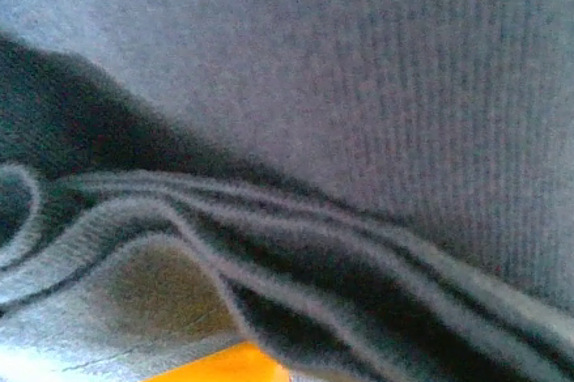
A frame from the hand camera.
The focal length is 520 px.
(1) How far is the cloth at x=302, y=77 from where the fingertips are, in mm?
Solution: 56 mm.
